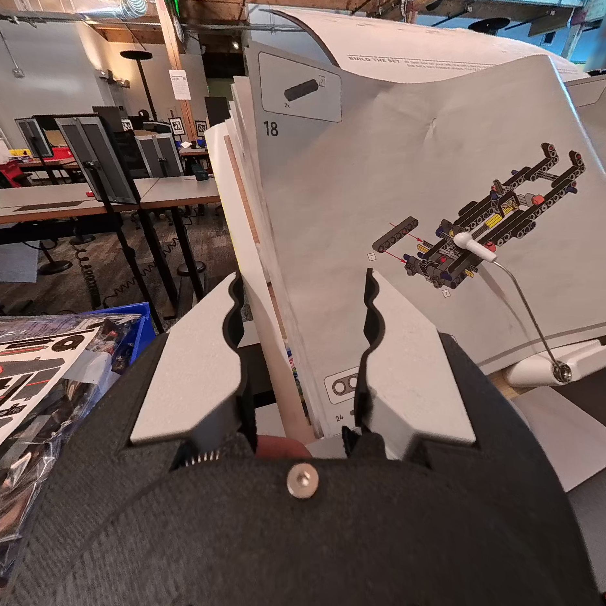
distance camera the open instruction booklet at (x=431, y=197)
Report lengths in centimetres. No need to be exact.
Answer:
Its depth is about 16 cm.
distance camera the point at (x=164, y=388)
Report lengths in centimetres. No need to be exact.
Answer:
Its depth is about 7 cm.
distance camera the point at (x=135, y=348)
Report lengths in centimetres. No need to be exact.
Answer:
Its depth is about 28 cm.
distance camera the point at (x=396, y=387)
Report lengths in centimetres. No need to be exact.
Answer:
Its depth is about 7 cm.
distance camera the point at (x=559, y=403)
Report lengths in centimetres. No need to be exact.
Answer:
Its depth is about 32 cm.
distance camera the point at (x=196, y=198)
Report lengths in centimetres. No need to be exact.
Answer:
Its depth is about 131 cm.
